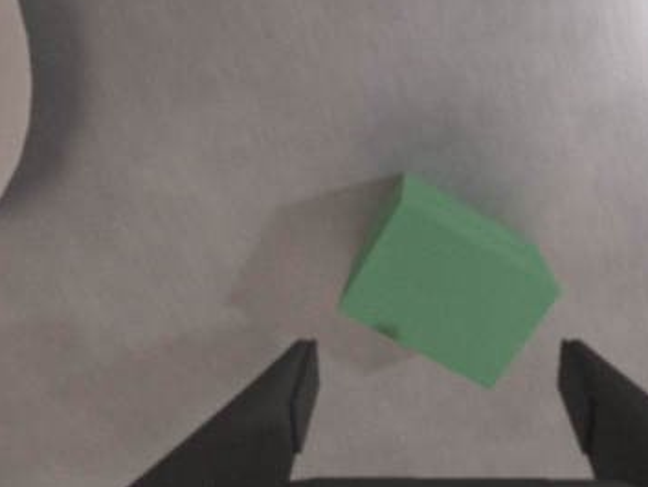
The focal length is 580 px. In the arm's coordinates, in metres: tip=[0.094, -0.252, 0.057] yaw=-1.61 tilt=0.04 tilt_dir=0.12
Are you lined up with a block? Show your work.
Block: pixel (448, 283)
Spot straight below the gripper: (435, 295)
Offset right in the picture ~ 0.005 m
Offset up in the picture ~ 0.004 m
Picture right, in the arm's axes = (cos(yaw), sin(yaw)) = (cos(-1.61), sin(-1.61)) = (-0.039, -0.999)
Picture up, in the arm's axes = (-sin(yaw), cos(yaw)) = (0.999, -0.039)
Move = offset right * picture right + offset up * picture up = 0.005 * (-0.039, -0.999) + 0.004 * (0.999, -0.039) = (0.004, -0.005) m
Goal = tip + move = (0.094, -0.252) + (0.004, -0.005) = (0.098, -0.257) m
Distance to move = sqrt(0.004**2 + (-0.005)**2) = 0.006 m
Lined up (within 0.02 m)? 0.006 < 0.02, so yes
